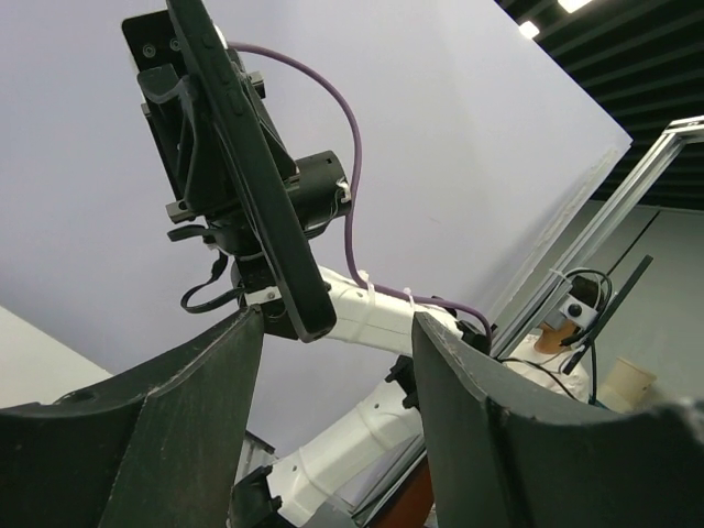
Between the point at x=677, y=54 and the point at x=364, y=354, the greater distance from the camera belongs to the point at x=677, y=54.
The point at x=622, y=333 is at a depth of 303.1 cm.
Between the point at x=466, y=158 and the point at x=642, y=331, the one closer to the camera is the point at x=466, y=158.
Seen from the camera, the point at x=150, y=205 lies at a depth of 73.1 cm.
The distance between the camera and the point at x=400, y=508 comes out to 80.5 cm.
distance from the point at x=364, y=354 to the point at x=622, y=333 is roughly 292.3 cm
